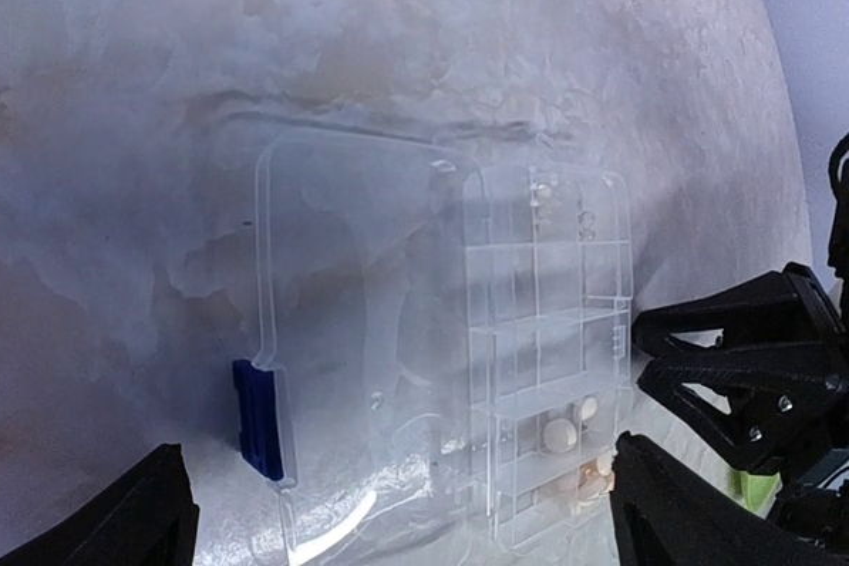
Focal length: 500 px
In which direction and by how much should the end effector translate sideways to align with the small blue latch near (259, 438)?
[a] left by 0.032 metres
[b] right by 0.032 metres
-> [a]
